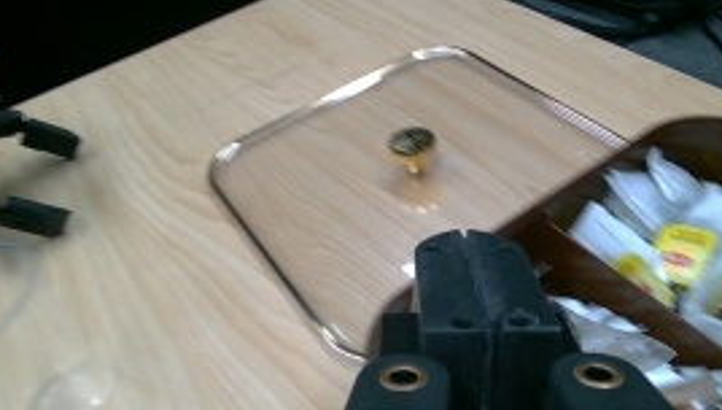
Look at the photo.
Query: Compare the depth of pixel (591, 22) and pixel (12, 276); which is closer to the camera?
Result: pixel (12, 276)
Query: Compare the depth of pixel (394, 187) and pixel (243, 405); which is closer to the camera?
Result: pixel (243, 405)
Query: Compare the depth of pixel (241, 303) and pixel (435, 98); which is closer to the camera?
Result: pixel (241, 303)
Query: Checking: how far is pixel (305, 206) from my camera right now, in metres? A rough figure will do.
Result: 0.42 m
Query: If you stretched a string from pixel (394, 187) straight to pixel (305, 206), how long would it be, in metres? A rough figure will do.
Result: 0.06 m
